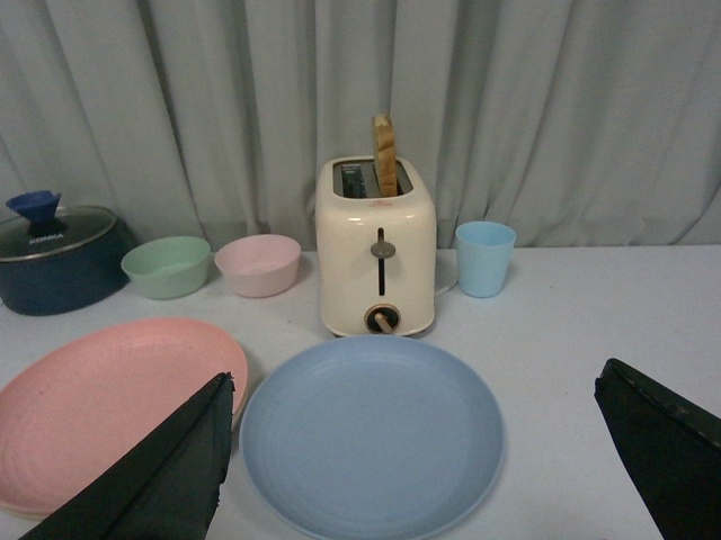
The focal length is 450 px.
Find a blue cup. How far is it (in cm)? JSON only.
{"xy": [479, 280], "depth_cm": 58.8}
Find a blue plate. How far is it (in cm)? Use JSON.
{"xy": [372, 435], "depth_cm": 40.8}
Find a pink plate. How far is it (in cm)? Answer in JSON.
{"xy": [94, 396], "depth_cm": 45.0}
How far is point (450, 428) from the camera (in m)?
0.412
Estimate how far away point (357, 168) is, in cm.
58.5
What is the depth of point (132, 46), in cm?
54.0
